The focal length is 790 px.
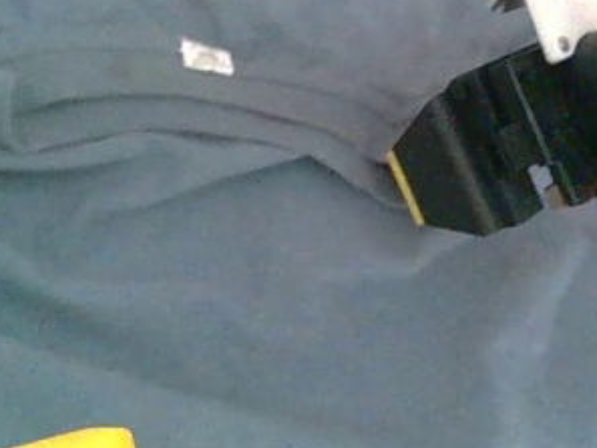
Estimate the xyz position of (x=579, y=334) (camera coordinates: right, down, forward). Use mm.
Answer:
(147, 58, 405)

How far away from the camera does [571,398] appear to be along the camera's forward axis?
0.39 m

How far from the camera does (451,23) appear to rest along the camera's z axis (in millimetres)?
444

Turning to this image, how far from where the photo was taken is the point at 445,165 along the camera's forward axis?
1.013 feet

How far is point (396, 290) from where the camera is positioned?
37.6cm

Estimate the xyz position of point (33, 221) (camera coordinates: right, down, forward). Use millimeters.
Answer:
(-104, -2, 330)

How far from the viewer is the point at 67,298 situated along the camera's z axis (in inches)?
12.77

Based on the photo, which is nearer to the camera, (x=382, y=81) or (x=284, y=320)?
(x=284, y=320)

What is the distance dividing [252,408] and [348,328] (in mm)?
56

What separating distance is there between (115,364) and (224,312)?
4.8 cm

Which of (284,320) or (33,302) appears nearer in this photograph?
(33,302)

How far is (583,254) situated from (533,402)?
0.09 metres

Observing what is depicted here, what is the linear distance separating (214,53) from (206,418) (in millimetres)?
168

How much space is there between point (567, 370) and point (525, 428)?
0.04 m

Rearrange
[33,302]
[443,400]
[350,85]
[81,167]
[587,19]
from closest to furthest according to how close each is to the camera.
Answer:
[587,19], [33,302], [81,167], [443,400], [350,85]

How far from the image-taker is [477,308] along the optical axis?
0.39m

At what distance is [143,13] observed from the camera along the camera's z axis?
1.234 feet

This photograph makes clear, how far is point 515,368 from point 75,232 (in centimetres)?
21.3

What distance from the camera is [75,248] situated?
332 millimetres

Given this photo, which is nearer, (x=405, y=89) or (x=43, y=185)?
(x=43, y=185)

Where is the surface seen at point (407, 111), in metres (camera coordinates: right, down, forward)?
(0.058, -0.059, 0.412)

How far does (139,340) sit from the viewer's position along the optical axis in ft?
1.08

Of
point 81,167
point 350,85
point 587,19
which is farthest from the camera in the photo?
point 350,85
